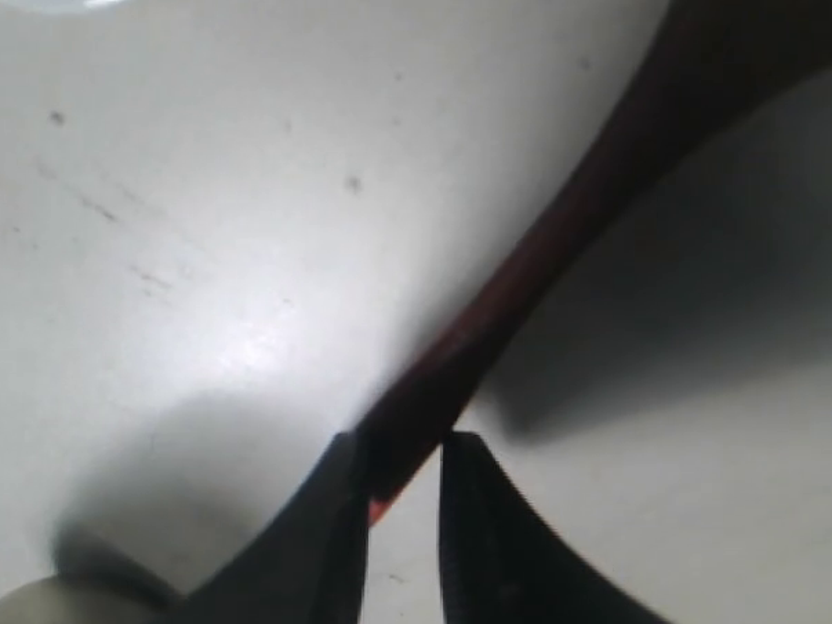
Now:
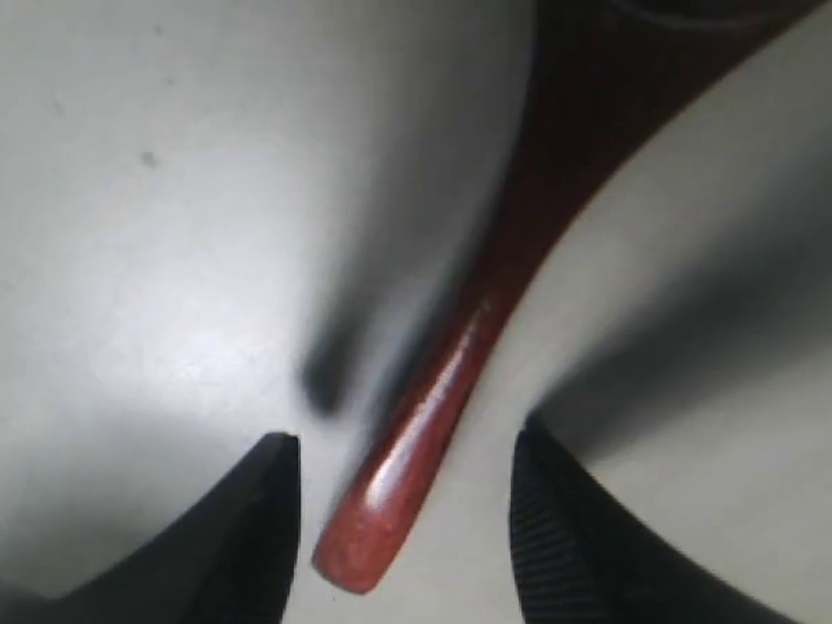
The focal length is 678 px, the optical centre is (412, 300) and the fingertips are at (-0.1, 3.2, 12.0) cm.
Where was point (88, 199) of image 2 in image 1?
[286, 208]
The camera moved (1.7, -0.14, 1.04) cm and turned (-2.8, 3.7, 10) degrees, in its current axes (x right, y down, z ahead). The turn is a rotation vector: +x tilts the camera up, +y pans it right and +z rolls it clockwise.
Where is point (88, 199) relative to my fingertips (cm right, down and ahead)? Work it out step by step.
Match in image 1: (286, 208)
Lens distortion: small
With the camera's turn undone = (286, 208) rotated by (2.8, -3.7, -10) degrees = (222, 200)
Shift in x = 222 - 88 = 134 px
Pixels from centre = 222 - 412 = -190 px
Depth = (focal length · move right - pixels from centre · move ahead) / shift = (678 · 1.7 - (-190) · 1.04) / 134 = (1152.6 - (-197.6)) / 134 = 1350.2 / 134 = 10.1 cm
Right of the camera = (x - centre x) · depth / focal length = (88 - 412) · 10.1 / 678 = -4.8 cm
Down from the camera = (y - centre y) · depth / focal length = (199 - 300) · 10.1 / 678 = -1.5 cm
From the fingertips = (right, down, depth) - fingertips = (-4.8, -1.5, 10.1) - (-0.1, 3.2, 12.0) = (-4.7, -4.7, -1.9) cm
Between the fingers? no
